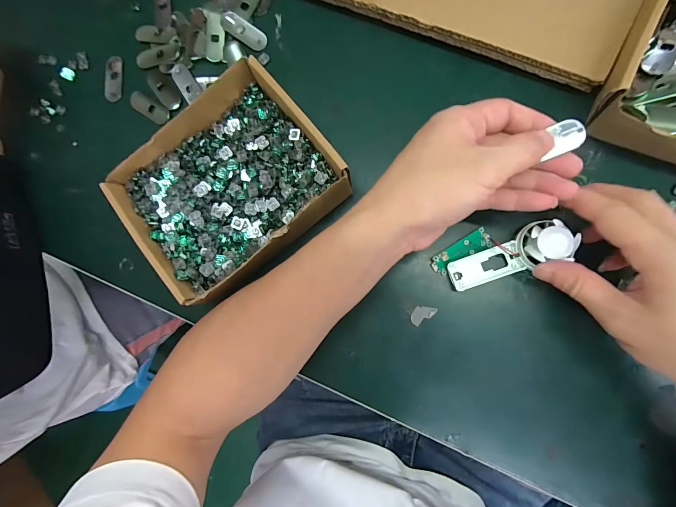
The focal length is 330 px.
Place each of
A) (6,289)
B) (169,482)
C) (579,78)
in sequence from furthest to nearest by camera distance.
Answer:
1. (6,289)
2. (579,78)
3. (169,482)

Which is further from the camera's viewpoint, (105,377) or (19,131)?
(105,377)

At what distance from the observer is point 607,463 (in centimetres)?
25.1

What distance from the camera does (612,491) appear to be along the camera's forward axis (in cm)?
24.7

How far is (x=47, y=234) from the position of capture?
1.132 feet

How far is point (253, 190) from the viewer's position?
291mm

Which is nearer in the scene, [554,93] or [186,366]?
[186,366]

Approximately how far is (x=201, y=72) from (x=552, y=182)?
32.9 centimetres

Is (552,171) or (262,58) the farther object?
(262,58)

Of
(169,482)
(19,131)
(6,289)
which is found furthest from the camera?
(19,131)

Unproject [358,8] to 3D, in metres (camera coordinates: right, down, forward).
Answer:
(0.018, -0.220, 0.297)

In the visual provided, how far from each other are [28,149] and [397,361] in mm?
434

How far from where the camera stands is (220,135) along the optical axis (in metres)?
0.30

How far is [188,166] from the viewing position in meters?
0.29

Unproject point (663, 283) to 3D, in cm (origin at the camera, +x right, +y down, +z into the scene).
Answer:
(17.9, 1.6, 18.2)

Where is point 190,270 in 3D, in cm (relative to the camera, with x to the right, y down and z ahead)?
(-12.0, 1.4, 26.9)

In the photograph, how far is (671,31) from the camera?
0.25m

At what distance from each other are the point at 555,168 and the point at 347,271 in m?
0.15

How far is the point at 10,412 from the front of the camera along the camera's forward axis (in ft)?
1.47

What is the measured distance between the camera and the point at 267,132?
0.949 ft

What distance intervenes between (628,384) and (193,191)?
0.38 m

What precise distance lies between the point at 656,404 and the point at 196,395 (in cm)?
33.7

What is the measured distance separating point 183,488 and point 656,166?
1.346 ft
